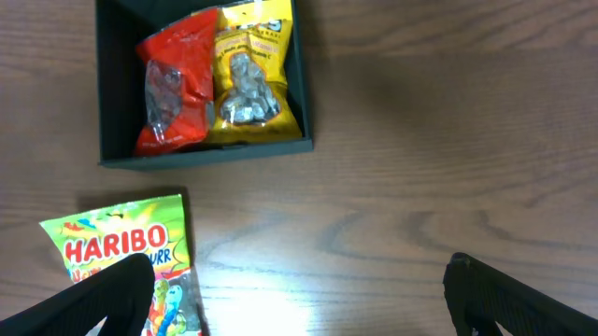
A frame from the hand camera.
**Would the Haribo bag at pixel <96, 236> be left of centre in a horizontally flipped copy of this image?**
No

**Suppose a sheet of paper hides the photo's right half. Would most of the Haribo bag at pixel <96, 236> be hidden?**
No

